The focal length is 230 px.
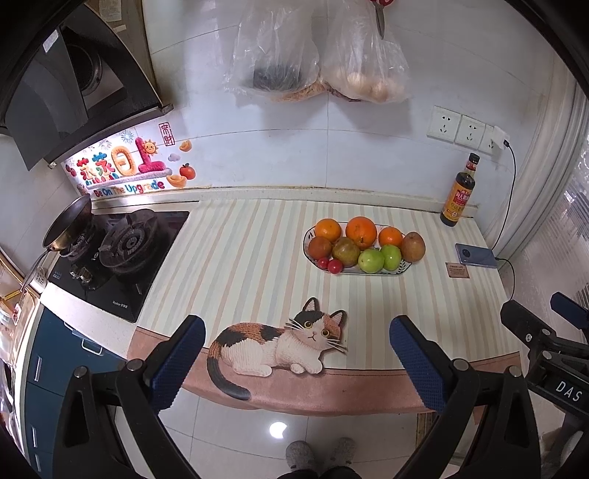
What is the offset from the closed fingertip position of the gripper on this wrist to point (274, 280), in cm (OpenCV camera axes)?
(-5.0, 3.4, 38.1)

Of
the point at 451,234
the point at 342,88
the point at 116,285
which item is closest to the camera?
the point at 342,88

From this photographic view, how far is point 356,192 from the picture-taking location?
25.15 inches

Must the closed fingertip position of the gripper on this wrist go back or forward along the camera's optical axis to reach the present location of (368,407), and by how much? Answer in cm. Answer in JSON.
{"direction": "forward", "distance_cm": 19.4}

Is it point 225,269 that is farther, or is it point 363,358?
point 225,269

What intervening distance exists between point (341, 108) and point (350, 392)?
60.9cm

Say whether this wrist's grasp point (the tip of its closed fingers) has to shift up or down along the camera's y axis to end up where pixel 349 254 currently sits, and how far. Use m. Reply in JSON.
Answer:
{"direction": "up", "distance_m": 0.027}

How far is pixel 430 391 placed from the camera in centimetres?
6.5

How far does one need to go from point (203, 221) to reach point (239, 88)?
418 mm

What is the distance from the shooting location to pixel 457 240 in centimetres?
55.8

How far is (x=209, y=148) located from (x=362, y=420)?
1322 millimetres

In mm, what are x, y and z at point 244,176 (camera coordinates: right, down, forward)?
(-159, -225, 653)

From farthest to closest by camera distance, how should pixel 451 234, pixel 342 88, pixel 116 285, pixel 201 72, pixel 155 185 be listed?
pixel 155 185, pixel 451 234, pixel 116 285, pixel 201 72, pixel 342 88

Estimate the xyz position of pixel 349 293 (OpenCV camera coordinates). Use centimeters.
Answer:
(11.6, 9.5, 48.0)

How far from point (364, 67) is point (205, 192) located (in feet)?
1.978

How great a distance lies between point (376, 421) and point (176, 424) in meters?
1.077

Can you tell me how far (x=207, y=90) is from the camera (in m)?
0.434

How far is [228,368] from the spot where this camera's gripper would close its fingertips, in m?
0.347

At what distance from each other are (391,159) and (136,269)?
78.6cm

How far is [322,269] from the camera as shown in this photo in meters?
0.489

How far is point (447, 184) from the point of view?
1.841ft

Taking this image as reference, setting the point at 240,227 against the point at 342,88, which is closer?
the point at 342,88

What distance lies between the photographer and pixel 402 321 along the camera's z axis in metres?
0.099

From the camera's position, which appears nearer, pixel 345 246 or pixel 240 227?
pixel 345 246

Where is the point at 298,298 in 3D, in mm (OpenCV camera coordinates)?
(5, 103, 481)

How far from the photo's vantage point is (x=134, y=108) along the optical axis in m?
0.381

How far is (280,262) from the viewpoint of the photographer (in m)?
0.543
